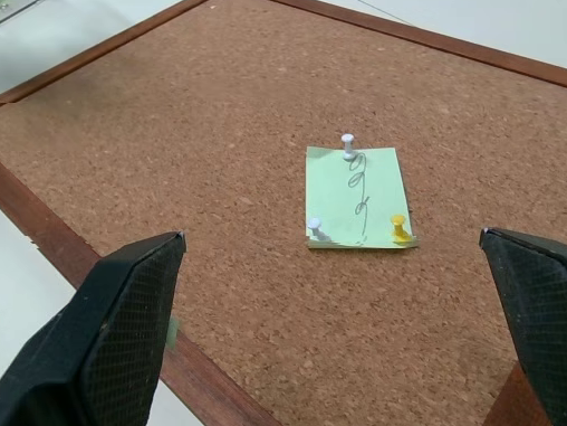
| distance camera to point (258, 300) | 191mm |
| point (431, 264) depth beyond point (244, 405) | 30mm |
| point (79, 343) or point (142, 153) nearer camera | Point (79, 343) |
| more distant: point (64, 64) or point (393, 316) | Point (64, 64) |
